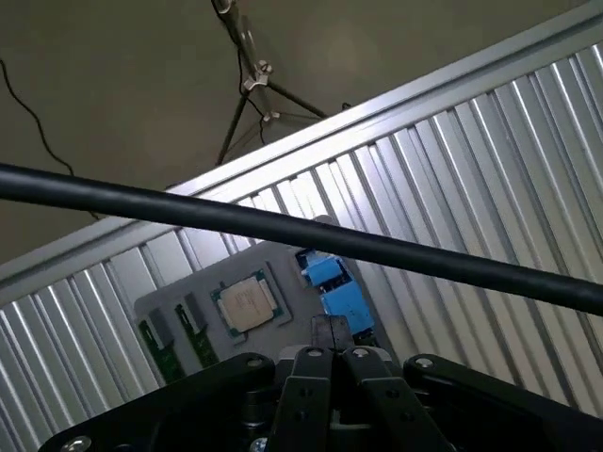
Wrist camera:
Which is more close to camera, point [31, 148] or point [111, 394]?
point [111, 394]

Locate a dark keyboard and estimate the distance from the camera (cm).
not in frame

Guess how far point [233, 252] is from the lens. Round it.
roughly 35cm

